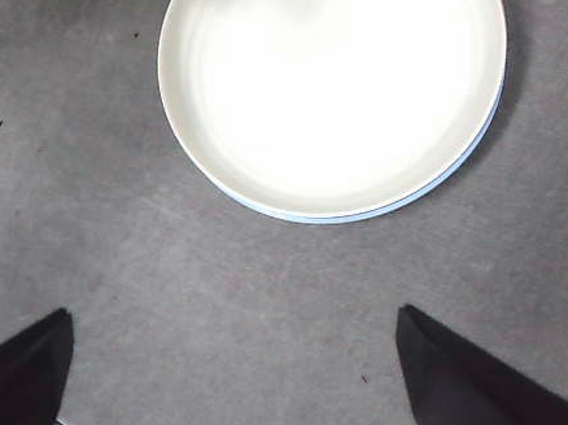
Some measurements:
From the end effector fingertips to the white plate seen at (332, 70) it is 283 millimeters.
